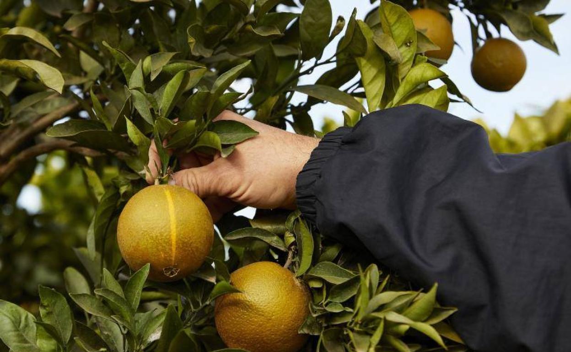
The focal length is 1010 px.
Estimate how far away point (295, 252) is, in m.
0.999
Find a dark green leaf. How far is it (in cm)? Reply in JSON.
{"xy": [89, 135], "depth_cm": 101.0}
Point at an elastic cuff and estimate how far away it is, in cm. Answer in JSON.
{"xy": [315, 172], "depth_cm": 99.3}
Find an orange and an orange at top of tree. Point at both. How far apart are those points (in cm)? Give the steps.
Orange: at (165, 232), depth ≈ 91.4 cm
Orange at top of tree: at (498, 64), depth ≈ 130.1 cm
Offset in the image plane ≈ 42.8 cm
Depth offset = 130.1 - 91.4 = 38.7 cm
Total distance = √(offset in the image plane² + depth offset²) = √(42.8² + 38.7²) = 57.7 cm
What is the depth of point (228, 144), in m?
1.020
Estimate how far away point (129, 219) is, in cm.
92.8
